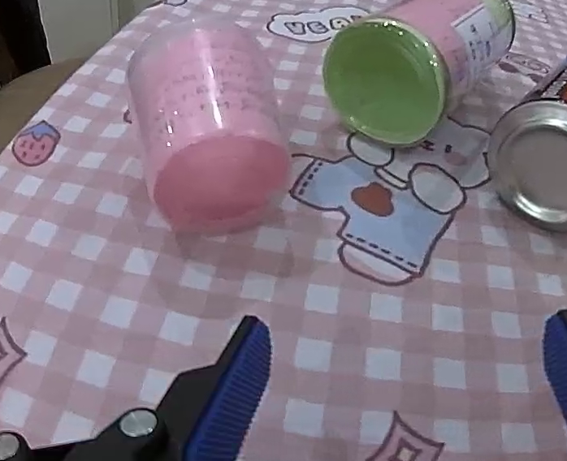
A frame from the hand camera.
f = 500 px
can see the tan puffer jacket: N.
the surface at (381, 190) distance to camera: 8.9 inches.
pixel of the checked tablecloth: (401, 350)
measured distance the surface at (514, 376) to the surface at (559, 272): 2.5 inches.
